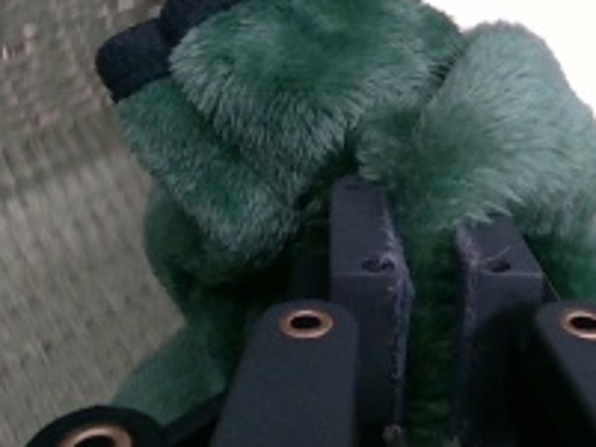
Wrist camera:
> Which one's nearer, the point at column 458, row 353 or the point at column 582, row 365?
The point at column 582, row 365.
> What distance is the point at column 321, row 193 from the camera at in cm? A rough figure will do.
12 cm.
> What is the Euclidean distance between the point at column 321, row 193 and the point at column 324, row 291 in cm? A rough figure will do.
3 cm.
> Can you tell if the point at column 324, row 291 is more than 6 cm away from the camera?
Yes.
> Of the two, the point at column 493, row 273 and the point at column 28, row 300, which one is farther back?
The point at column 28, row 300.
> Compute the depth of the point at column 292, row 321 in camera coordinates. Give it in cm. A rough figure will do.
7 cm.
> Tell me the distance between the point at column 28, row 300 and the point at column 458, row 353. Give it in cm. A rough figure will do.
28 cm.
